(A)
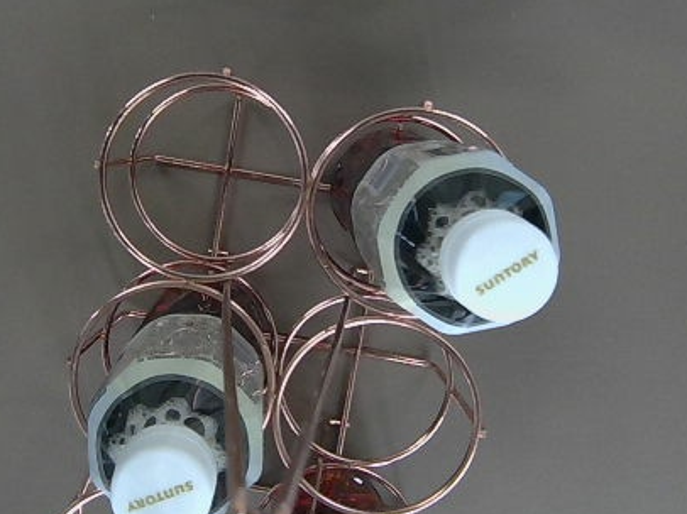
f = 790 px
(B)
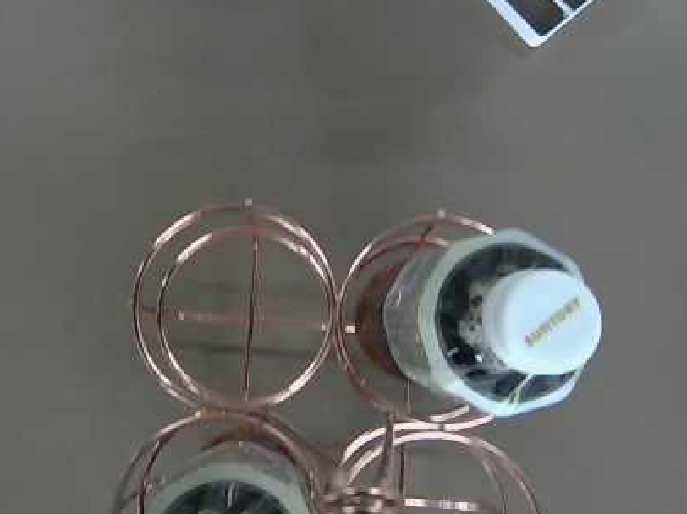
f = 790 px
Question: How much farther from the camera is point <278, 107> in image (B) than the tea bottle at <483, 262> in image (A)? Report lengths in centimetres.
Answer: 26.1 cm

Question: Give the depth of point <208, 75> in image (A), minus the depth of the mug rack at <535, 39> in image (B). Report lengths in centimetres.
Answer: -7.0 cm

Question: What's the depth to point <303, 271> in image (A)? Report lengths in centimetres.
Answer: 44.3 cm

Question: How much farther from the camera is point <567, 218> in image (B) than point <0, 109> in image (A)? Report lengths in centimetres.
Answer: 6.6 cm

